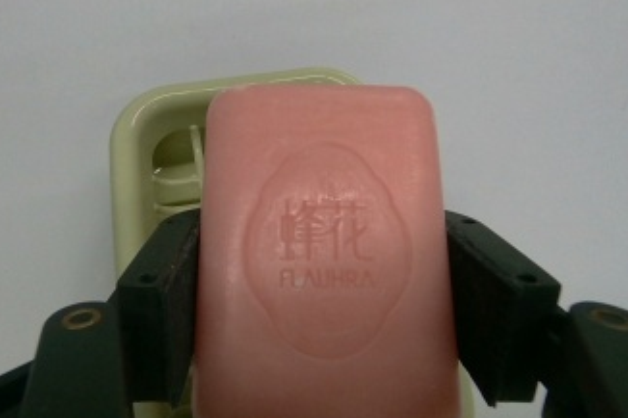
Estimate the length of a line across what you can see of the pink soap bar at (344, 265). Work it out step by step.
Physical span ≈ 4.8 cm
Opposite edges: (201, 265), (445, 265)
Span in pixels = 445 - 201 = 244 px
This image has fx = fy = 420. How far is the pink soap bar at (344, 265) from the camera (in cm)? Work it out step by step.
Distance from the camera = focal length × physical span / span in pixels = 420 × 4.8 / 244 = 8.3 cm
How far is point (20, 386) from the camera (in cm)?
6.4
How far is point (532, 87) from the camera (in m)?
0.176
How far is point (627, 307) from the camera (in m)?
0.144
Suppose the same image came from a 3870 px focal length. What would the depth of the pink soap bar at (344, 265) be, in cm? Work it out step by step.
Distance from the camera = focal length × physical span / span in pixels = 3870 × 4.8 / 244 = 76.1 cm
